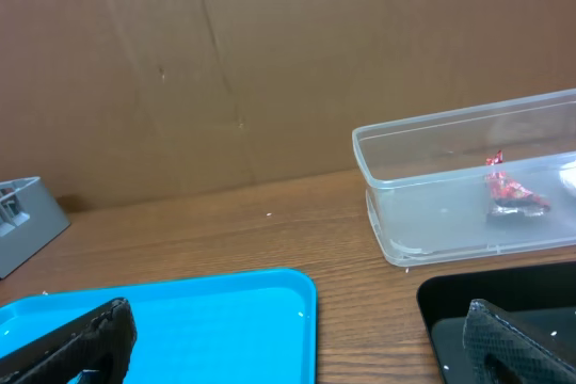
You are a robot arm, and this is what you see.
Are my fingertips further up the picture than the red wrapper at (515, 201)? No.
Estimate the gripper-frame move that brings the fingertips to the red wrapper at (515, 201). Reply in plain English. The gripper should go 21.2 cm right, 7.8 cm down and 23.2 cm forward.
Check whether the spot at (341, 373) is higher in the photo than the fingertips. No.
